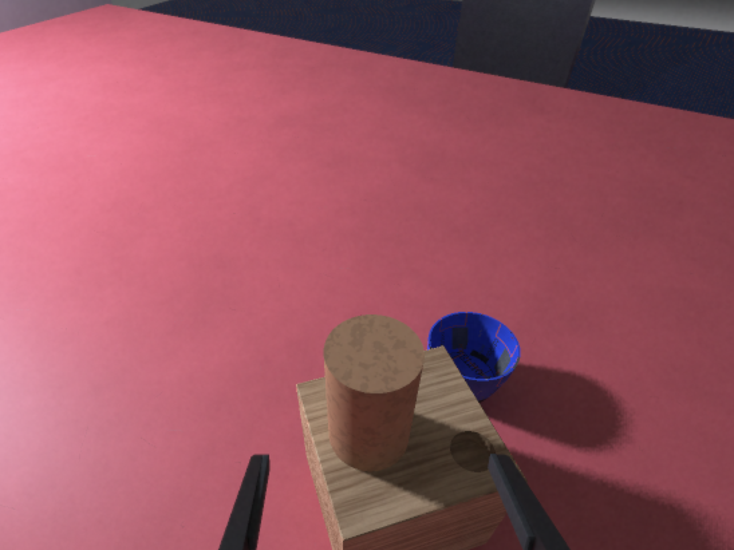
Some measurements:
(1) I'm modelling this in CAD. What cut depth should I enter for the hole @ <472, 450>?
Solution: 0.8cm
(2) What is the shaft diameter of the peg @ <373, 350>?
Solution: 3.3cm
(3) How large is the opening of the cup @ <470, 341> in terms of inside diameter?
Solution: 5.0cm
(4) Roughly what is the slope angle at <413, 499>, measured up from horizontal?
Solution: 0°
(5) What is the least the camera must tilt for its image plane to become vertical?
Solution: 42°
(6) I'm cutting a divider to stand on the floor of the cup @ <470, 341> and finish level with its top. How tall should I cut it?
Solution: 3.3cm
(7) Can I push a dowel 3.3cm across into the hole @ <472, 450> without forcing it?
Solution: no
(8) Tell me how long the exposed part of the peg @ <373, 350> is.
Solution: 5.4cm
